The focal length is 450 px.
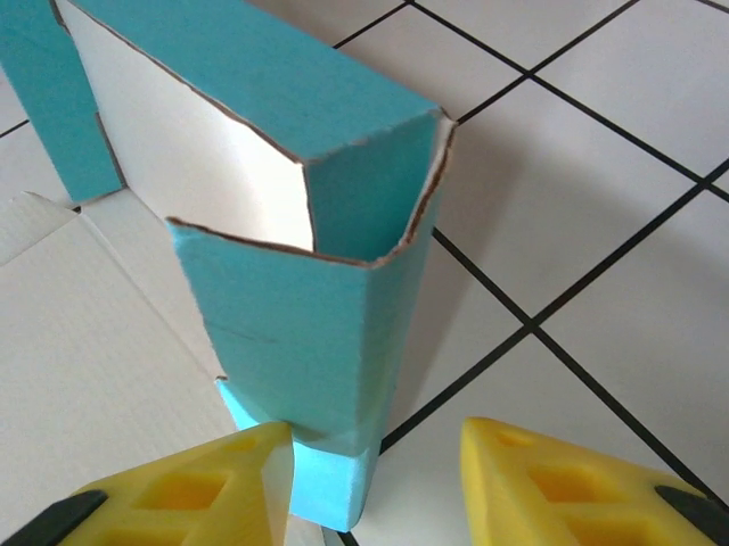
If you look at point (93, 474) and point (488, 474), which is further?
point (93, 474)

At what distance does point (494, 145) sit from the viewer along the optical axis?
21.7 cm

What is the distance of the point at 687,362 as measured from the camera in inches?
6.22

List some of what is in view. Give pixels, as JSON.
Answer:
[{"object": "paper box", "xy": [306, 320]}]

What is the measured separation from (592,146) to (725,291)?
0.271ft

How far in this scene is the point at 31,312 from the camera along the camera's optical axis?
8.52 inches

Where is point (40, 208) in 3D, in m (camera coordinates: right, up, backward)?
(-0.181, 0.039, -0.249)

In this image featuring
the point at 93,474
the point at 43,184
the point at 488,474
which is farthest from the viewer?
the point at 43,184

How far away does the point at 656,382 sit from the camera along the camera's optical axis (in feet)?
0.514

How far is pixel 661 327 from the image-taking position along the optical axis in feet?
0.541

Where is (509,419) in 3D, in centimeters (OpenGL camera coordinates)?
(5.2, -5.0, -15.9)

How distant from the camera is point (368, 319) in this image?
0.217ft

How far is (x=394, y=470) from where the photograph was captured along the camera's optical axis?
15.8cm

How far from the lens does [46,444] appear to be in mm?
183

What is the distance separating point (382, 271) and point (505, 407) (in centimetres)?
12.1

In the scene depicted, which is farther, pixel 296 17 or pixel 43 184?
pixel 296 17

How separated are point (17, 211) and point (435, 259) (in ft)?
0.771

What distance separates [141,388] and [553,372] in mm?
165
